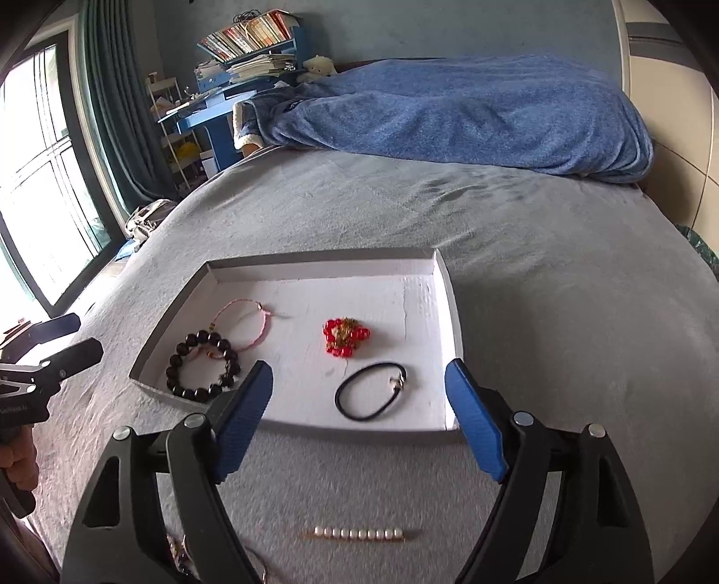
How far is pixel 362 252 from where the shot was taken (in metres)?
0.294

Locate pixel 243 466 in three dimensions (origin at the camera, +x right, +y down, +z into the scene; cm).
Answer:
(-8.6, 13.1, 16.9)

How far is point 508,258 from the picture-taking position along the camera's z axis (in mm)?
312

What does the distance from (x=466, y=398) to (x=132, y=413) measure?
1.032 ft

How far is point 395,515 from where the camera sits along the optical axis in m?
0.136

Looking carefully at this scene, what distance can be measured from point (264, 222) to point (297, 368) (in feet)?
1.052

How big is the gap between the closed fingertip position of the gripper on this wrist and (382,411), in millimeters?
82

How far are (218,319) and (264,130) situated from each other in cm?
77.5

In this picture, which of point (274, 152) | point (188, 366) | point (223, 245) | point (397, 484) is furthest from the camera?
point (274, 152)

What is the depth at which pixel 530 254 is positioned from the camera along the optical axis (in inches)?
12.34

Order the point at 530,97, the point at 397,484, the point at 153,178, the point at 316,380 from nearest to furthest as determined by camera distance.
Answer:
1. the point at 397,484
2. the point at 316,380
3. the point at 530,97
4. the point at 153,178

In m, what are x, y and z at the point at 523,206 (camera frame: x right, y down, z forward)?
(0.298, -0.156, 0.409)

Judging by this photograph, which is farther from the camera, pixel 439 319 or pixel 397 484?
pixel 439 319

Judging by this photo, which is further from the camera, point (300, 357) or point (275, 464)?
point (300, 357)

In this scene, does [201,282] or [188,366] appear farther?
[201,282]

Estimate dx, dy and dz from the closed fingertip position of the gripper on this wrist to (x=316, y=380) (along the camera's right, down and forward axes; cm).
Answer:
(-3.5, 3.5, 9.4)

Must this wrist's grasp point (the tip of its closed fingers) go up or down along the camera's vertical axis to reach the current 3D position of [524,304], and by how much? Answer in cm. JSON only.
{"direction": "up", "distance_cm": 2.6}

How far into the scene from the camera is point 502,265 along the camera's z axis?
30.4cm

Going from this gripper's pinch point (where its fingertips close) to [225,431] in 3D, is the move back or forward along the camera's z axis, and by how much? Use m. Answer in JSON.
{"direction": "back", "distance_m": 0.063}

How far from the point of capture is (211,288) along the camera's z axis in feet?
1.096

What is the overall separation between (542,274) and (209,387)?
0.387 metres

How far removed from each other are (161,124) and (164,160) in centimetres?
29.3

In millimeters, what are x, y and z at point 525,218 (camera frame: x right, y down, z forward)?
(278, -126, 380)

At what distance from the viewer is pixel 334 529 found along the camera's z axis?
0.432ft

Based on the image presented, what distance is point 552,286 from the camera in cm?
26.6

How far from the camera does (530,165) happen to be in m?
0.568

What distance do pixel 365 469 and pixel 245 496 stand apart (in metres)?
0.092
